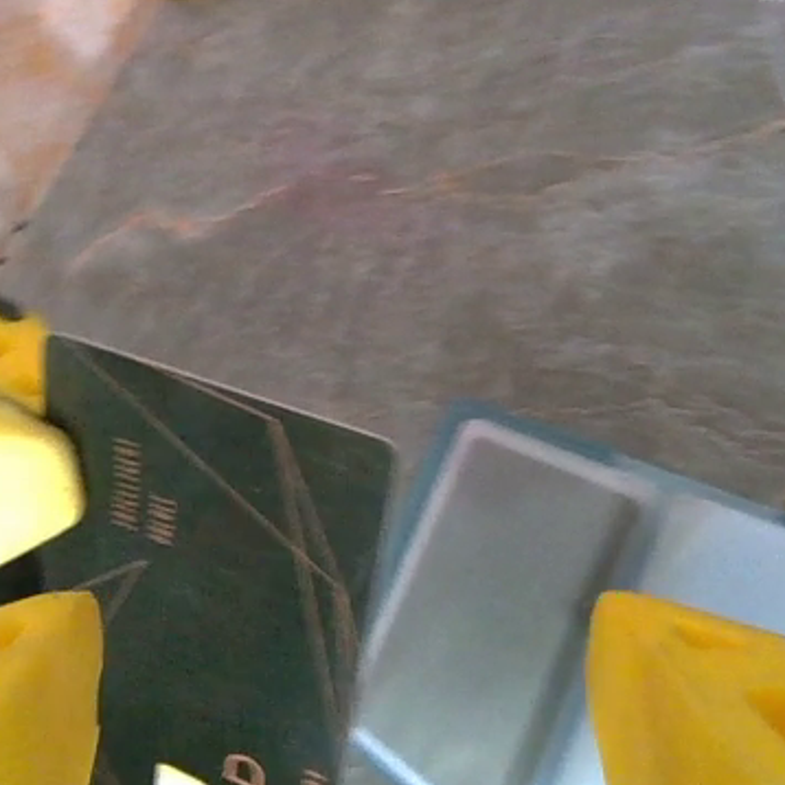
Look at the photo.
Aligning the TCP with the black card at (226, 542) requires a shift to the left.
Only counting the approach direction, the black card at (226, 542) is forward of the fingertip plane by 0.023 m.
